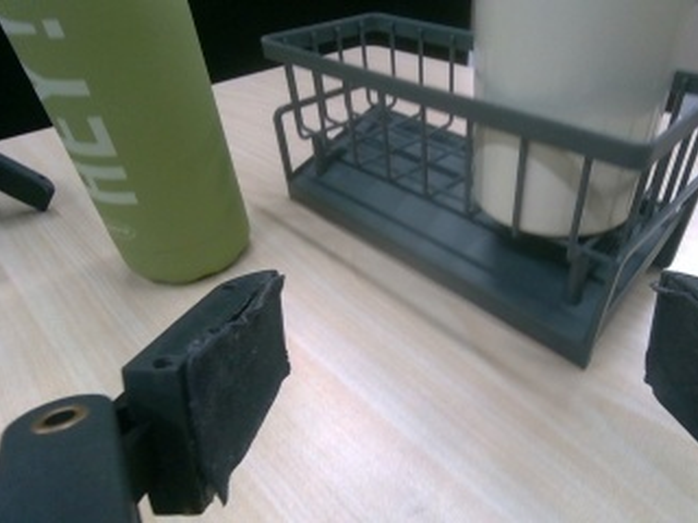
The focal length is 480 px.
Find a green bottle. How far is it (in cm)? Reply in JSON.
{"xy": [110, 53], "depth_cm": 18.5}
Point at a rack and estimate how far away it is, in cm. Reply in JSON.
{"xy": [398, 162], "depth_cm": 31.2}
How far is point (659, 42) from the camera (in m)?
0.158
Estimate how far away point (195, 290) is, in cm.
25.7
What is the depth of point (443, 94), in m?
0.196
